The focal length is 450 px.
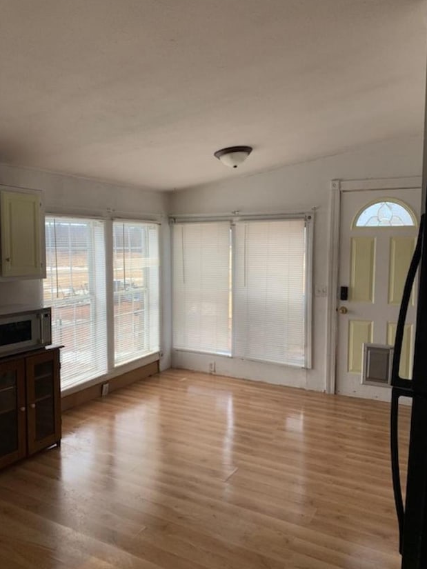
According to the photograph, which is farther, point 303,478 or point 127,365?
point 127,365

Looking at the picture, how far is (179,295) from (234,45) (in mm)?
3805

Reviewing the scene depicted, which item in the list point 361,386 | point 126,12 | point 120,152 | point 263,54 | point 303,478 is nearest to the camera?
point 126,12

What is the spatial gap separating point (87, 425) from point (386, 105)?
3.51 m

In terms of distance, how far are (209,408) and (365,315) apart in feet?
5.98

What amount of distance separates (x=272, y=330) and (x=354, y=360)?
931 millimetres

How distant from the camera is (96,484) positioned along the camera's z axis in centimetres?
295

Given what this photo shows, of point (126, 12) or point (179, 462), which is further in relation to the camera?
point (179, 462)

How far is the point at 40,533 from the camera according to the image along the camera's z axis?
2.45m

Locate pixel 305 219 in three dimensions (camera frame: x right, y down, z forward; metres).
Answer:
(0.97, -0.68, 4.73)

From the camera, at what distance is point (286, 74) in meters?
2.46

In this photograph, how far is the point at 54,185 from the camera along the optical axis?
4.06 meters

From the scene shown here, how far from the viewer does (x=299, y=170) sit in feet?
15.7

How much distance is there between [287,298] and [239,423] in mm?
1540

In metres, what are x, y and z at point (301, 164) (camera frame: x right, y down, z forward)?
(0.94, -1.27, 4.76)

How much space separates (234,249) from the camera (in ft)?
16.9

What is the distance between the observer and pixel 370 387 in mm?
4573

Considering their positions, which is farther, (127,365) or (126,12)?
(127,365)

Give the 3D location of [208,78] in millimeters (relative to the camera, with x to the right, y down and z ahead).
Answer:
(-26, -1099, 2397)

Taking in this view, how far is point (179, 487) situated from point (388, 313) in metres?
2.68

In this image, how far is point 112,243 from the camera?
4647 mm

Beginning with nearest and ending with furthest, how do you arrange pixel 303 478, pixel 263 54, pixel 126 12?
pixel 126 12
pixel 263 54
pixel 303 478

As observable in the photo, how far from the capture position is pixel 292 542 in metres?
2.38
